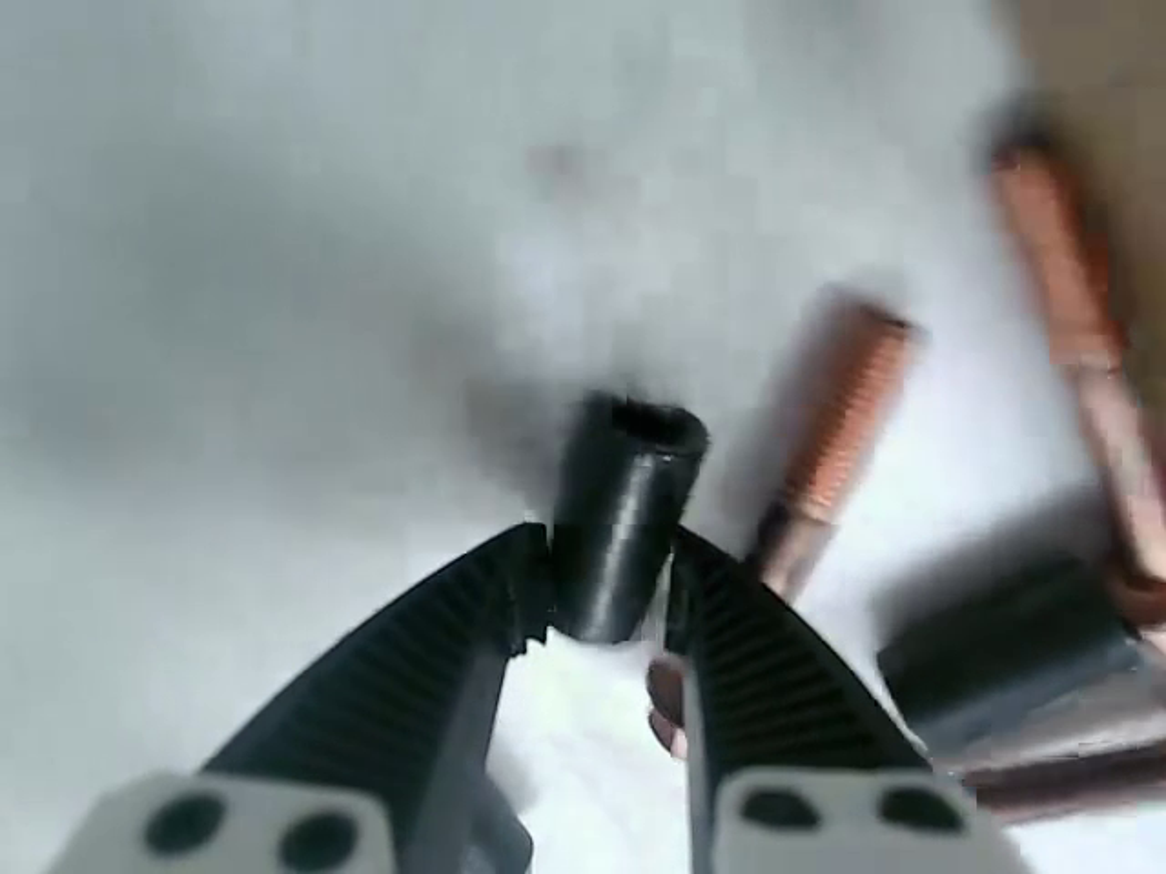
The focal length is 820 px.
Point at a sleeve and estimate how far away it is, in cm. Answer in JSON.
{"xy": [623, 494], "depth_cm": 11.1}
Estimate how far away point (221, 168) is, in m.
0.105
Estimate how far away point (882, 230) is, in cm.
10.4
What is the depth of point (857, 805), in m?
0.075
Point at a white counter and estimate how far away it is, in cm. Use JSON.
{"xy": [239, 274], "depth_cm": 11.1}
